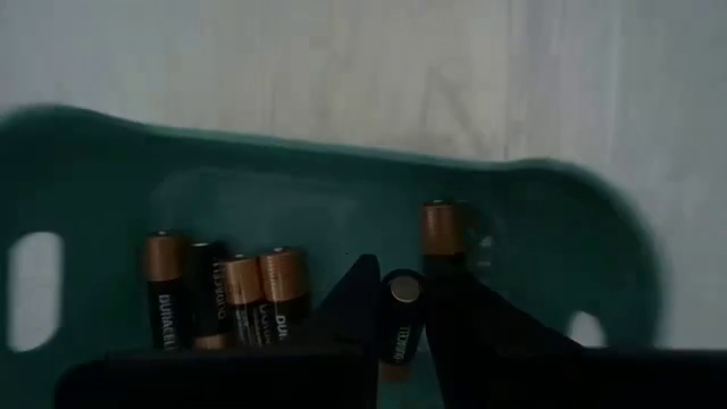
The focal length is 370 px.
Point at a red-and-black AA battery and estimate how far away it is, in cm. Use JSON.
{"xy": [208, 253], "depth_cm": 13.7}
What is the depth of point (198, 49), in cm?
14.2
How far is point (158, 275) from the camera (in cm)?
13.3
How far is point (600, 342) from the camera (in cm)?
12.8
